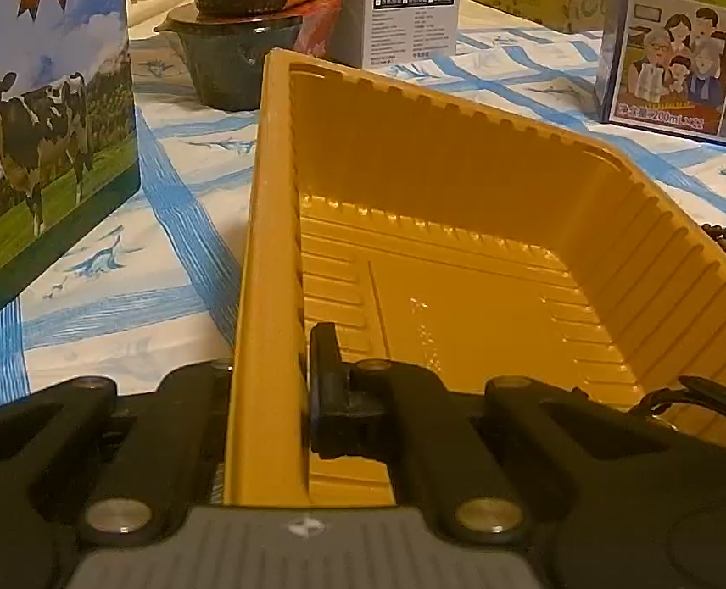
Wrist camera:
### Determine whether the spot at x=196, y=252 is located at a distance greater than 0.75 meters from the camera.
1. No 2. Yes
1

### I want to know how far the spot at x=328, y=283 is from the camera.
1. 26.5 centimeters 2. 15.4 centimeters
1

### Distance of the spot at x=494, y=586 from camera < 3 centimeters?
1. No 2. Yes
1

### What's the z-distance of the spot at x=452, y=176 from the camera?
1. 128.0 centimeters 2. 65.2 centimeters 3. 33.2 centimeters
3

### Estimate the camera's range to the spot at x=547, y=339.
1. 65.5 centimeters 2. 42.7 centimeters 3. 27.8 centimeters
3

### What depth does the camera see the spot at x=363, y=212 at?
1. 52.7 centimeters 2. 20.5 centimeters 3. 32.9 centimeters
3

